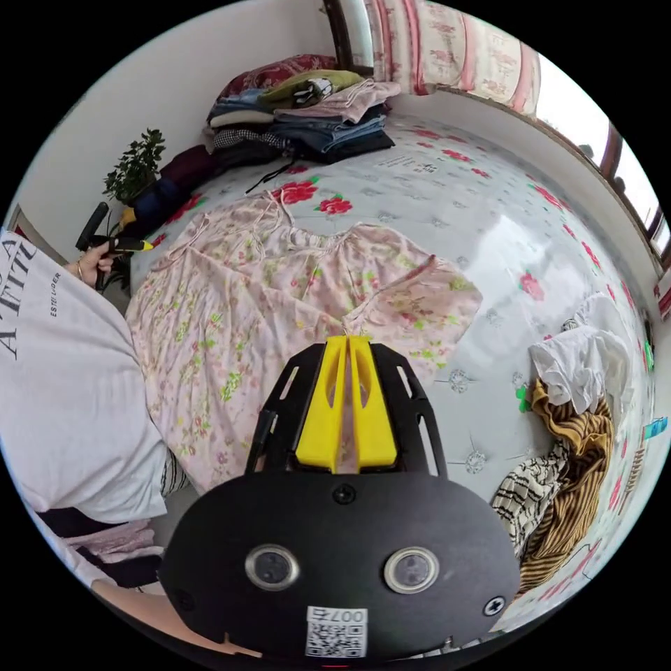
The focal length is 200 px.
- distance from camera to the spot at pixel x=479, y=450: 10.7 inches
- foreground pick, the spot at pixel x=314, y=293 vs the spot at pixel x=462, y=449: the spot at pixel x=462, y=449
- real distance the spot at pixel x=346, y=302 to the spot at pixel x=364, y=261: 4.9 inches
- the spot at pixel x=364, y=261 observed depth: 16.8 inches
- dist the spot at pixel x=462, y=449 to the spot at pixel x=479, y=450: 1.6 inches
